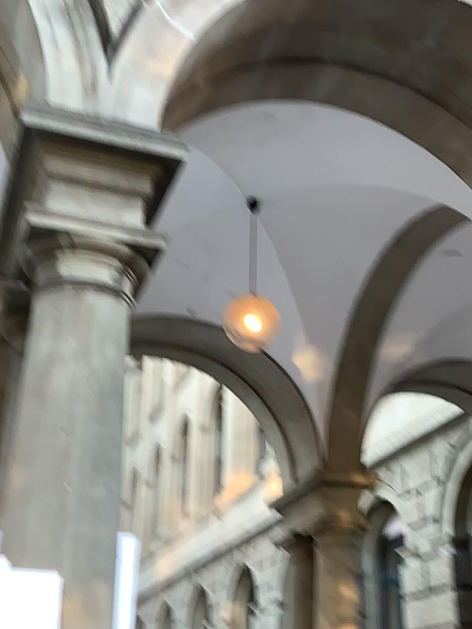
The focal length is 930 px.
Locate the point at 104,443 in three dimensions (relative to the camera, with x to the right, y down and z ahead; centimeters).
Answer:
(-45, 44, 321)

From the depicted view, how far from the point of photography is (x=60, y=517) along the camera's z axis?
10.3 ft

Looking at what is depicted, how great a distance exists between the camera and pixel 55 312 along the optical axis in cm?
337

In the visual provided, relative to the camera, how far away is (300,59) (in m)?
4.79

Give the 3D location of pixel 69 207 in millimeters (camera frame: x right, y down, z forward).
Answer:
(-605, -389, 3460)

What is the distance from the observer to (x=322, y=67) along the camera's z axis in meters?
4.84

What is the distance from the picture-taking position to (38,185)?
3.56 meters

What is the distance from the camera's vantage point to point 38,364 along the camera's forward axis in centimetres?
336

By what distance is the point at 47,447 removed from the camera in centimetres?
324

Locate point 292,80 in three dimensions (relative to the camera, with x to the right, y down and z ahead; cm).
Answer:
(29, -122, 487)

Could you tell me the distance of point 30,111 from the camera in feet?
12.1

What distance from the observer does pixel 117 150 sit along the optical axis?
11.6 ft
